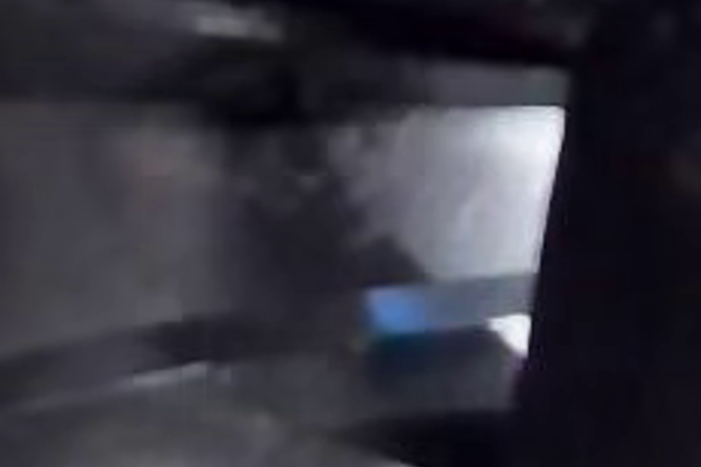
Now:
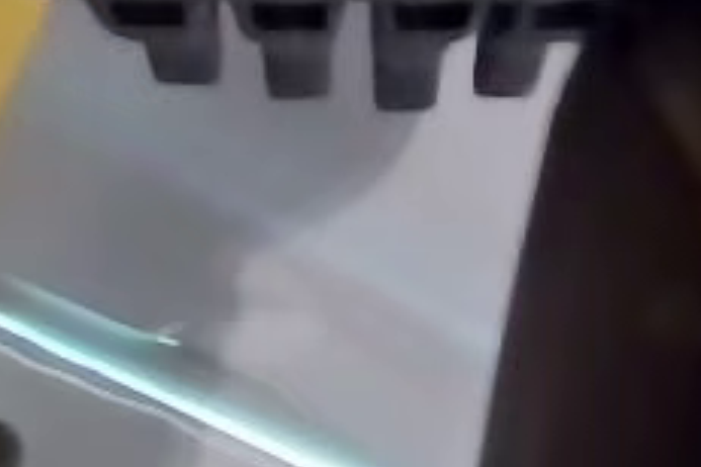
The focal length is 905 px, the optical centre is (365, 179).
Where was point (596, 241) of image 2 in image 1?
on the gripper
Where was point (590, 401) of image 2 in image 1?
on the gripper
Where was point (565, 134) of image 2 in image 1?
on the gripper
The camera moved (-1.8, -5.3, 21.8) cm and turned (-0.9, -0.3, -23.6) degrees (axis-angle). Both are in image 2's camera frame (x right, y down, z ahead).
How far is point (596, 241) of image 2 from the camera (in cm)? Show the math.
Same point in image 1: it moves with the camera, so can't triangulate
Depth ≈ 6.0 cm
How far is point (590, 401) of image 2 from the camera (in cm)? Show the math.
Same point in image 1: it moves with the camera, so can't triangulate
Depth ≈ 6.0 cm
